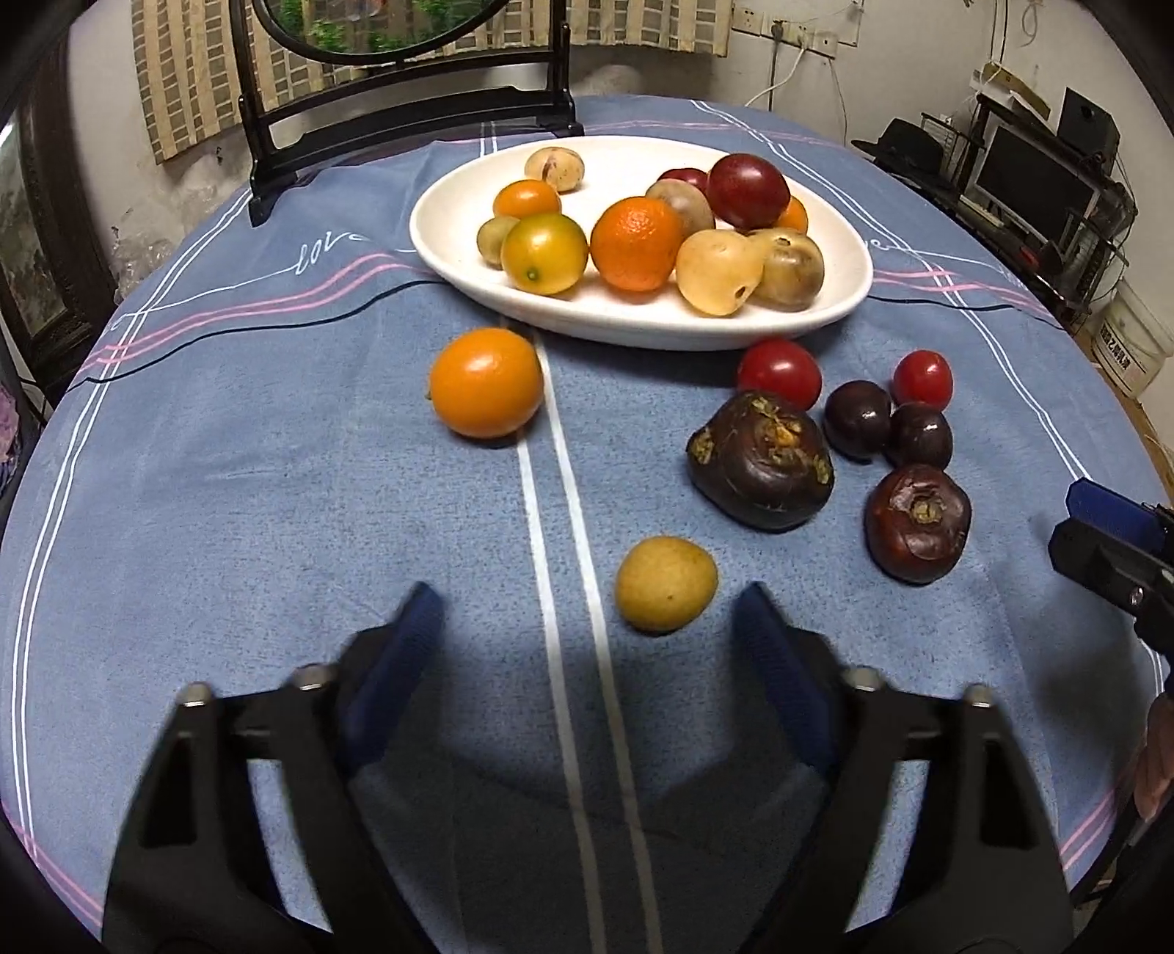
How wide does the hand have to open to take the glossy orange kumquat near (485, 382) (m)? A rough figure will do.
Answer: 0.04 meters
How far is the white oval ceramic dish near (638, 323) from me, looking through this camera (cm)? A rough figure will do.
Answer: 14 centimeters
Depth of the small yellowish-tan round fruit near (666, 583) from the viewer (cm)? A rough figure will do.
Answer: 11 centimeters
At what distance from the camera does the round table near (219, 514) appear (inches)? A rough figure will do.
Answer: 5 inches
